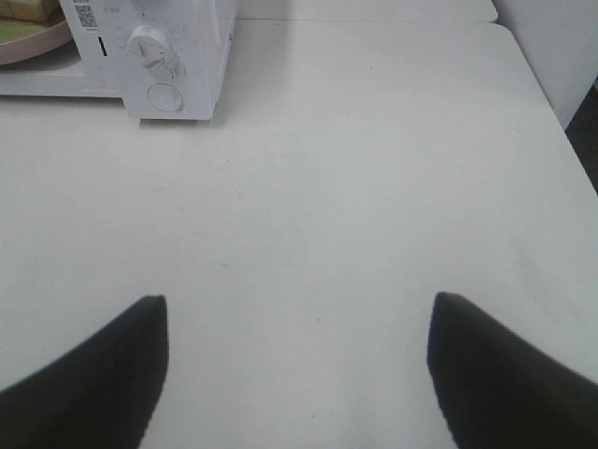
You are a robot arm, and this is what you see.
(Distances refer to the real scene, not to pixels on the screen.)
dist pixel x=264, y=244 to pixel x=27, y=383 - 13.9in
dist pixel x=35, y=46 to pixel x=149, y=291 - 11.8in
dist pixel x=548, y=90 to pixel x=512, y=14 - 6.4in
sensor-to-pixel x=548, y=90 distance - 22.8in
